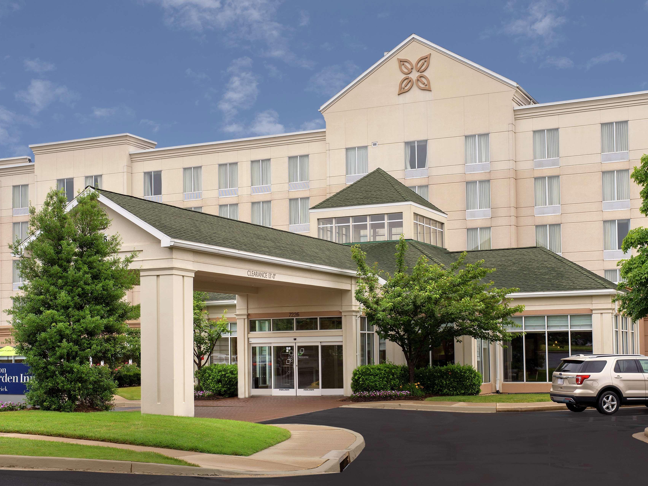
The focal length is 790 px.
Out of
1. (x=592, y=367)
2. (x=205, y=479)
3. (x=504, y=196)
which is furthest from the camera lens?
(x=504, y=196)

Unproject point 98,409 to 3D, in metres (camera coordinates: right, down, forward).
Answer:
(-5.93, 4.38, 20.63)

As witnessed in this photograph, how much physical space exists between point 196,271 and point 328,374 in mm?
12563

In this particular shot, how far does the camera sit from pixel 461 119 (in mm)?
53437

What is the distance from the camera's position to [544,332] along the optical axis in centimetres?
3416

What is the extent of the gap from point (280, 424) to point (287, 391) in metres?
12.3

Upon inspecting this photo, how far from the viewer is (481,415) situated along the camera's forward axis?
24847mm

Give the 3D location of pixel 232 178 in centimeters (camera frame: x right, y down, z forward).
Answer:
(-706, -501, 6090)

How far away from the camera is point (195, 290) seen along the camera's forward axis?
107ft

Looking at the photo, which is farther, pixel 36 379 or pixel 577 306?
pixel 577 306

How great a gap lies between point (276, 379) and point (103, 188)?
37743mm

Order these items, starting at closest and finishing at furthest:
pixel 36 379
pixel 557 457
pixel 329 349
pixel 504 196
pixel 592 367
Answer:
pixel 557 457 → pixel 36 379 → pixel 592 367 → pixel 329 349 → pixel 504 196

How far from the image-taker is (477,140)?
53.3 m

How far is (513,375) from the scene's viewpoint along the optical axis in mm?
34552

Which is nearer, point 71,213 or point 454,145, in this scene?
point 71,213

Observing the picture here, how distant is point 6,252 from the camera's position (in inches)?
2640

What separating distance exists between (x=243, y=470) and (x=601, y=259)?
138 feet

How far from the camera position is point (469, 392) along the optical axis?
31.1 m

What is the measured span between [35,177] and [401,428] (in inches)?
2114

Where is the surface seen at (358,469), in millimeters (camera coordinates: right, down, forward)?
(630, 4176, 14523)

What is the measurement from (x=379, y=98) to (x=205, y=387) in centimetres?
2850

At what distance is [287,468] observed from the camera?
554 inches

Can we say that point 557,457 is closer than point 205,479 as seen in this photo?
No
